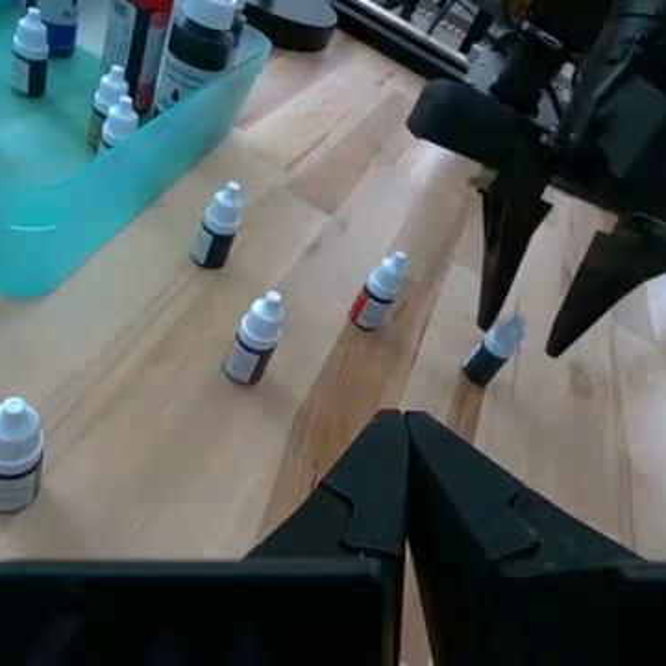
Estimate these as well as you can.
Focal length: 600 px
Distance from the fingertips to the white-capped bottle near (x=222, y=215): 0.23 m.
